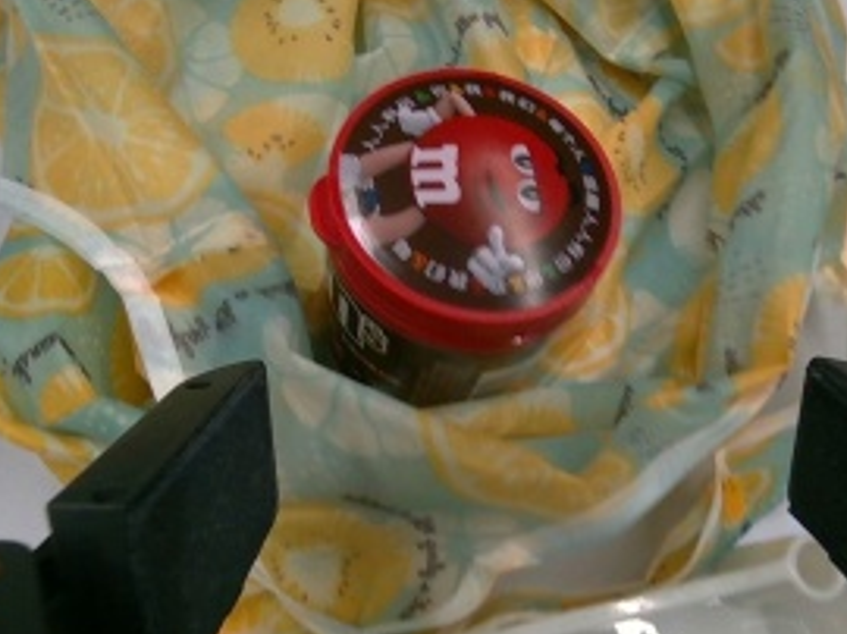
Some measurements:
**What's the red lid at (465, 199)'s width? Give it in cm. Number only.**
6.0

